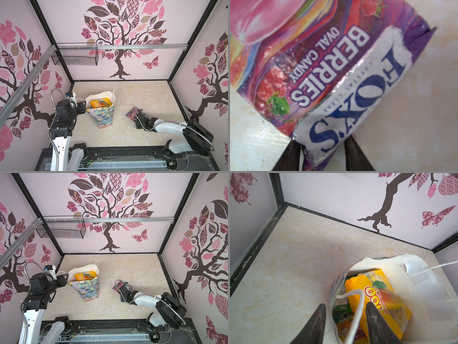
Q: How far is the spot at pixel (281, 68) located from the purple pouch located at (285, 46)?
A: Looks like 0.4 inches.
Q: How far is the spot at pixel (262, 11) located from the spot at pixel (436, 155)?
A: Looks like 6.2 inches.
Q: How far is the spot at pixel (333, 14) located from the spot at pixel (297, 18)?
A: Looks like 0.8 inches.
